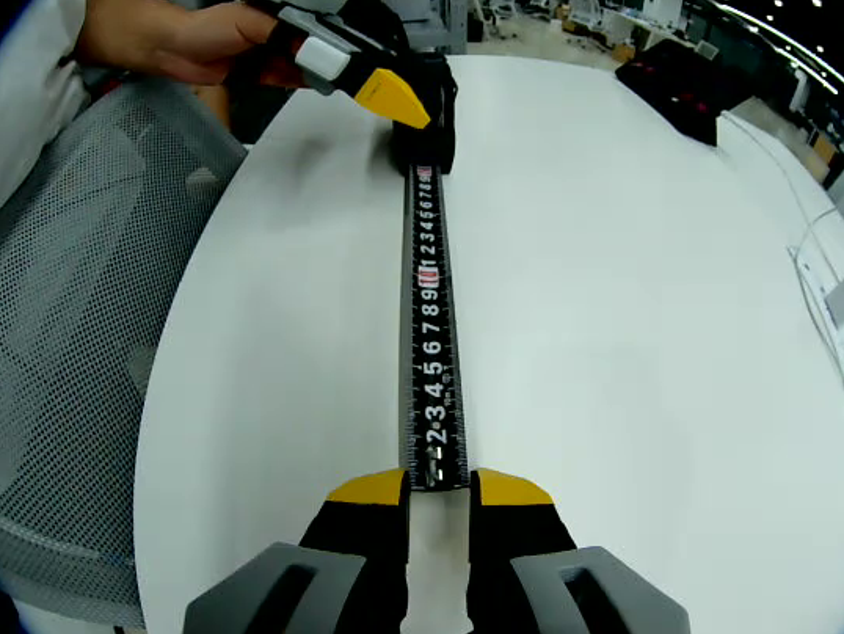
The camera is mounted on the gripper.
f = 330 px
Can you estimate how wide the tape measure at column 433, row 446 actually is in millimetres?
about 23 millimetres
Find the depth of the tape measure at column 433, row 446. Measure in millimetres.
about 117 millimetres
